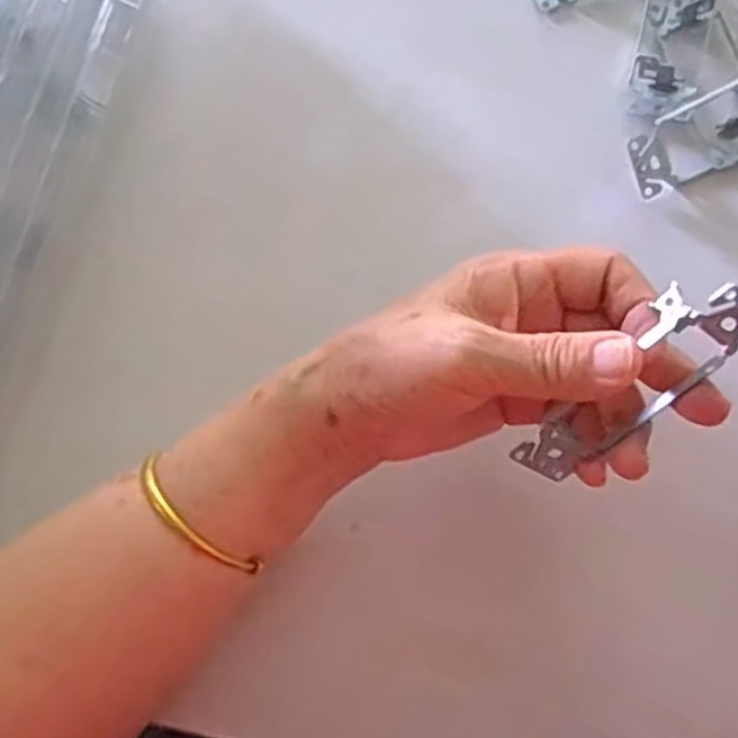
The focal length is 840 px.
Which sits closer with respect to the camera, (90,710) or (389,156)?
(90,710)

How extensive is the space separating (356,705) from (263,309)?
0.196 m

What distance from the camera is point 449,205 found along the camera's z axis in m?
0.445

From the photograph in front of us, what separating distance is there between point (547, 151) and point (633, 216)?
6.0 cm

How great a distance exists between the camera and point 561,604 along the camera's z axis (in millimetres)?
373

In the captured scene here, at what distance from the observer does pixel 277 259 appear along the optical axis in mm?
448

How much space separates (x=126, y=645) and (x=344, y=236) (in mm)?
224

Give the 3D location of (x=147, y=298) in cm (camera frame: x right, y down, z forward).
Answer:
(-11.3, -3.7, 44.1)

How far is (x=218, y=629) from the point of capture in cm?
37.1

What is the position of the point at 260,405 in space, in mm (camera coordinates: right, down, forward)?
(-43, 14, 343)

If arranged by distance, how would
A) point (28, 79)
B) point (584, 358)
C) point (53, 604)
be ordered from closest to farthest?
1. point (584, 358)
2. point (53, 604)
3. point (28, 79)

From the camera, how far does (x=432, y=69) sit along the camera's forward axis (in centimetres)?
46.0

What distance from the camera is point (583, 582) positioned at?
0.372m

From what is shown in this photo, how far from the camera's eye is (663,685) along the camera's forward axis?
14.10 inches

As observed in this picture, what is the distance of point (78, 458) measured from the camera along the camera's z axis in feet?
1.409

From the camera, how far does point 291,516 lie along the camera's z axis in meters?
0.358

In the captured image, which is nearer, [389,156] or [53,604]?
[53,604]

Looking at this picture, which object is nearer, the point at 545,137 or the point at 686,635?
the point at 686,635

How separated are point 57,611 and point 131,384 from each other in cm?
12.8

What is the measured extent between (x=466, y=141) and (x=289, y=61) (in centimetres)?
11.0

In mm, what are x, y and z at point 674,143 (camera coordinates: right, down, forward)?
(158, -117, 415)

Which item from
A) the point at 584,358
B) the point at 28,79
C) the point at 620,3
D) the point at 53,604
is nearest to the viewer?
the point at 584,358

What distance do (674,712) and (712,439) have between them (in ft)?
0.383
